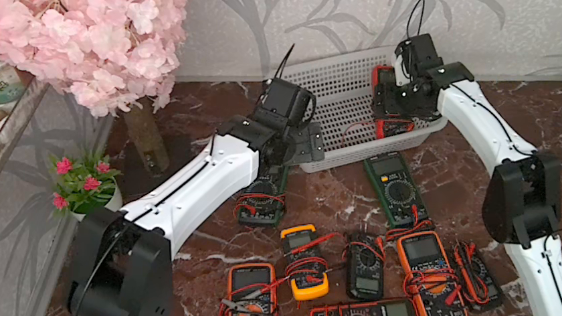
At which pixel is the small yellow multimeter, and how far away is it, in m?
(311, 282), 0.858 m
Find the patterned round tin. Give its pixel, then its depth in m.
(5, 86), 0.737 m
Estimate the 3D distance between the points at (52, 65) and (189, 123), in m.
0.495
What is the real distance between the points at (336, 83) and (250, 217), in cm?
39.1
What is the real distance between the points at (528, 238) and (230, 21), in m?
0.788
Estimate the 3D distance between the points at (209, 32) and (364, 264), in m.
0.648
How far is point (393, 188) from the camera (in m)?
1.008
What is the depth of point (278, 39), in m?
1.185
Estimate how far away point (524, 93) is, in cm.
121.7
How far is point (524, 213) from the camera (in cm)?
68.1
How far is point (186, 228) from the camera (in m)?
0.527
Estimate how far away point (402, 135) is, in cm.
100.5
